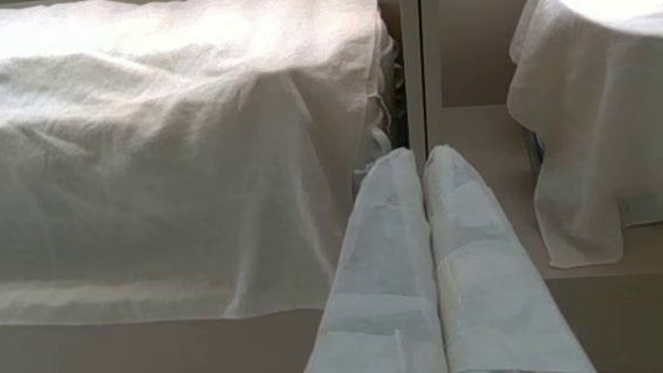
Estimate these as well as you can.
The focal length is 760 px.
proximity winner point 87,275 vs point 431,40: point 431,40
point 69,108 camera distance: 0.903 m
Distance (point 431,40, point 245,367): 0.534 m
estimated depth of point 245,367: 0.992 m
